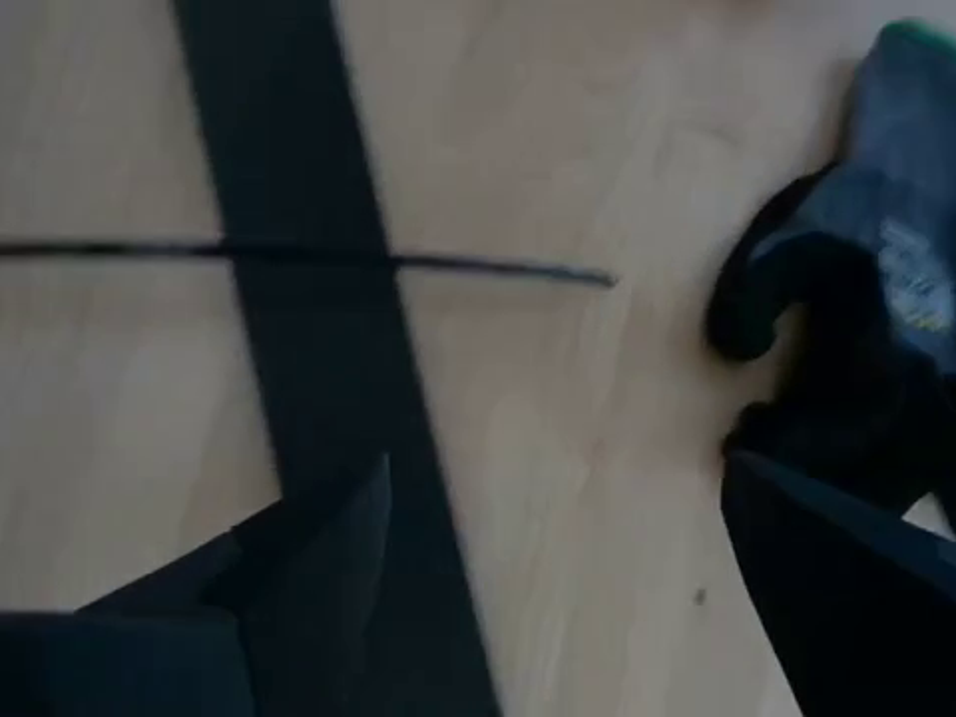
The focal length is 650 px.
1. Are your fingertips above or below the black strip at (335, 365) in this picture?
below
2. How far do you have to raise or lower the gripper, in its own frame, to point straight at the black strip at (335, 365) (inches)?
down: 0.8 inches
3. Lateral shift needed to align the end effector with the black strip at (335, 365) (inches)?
left: 2.4 inches
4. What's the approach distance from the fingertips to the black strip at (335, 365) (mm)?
103 millimetres
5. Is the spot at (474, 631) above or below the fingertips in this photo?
below
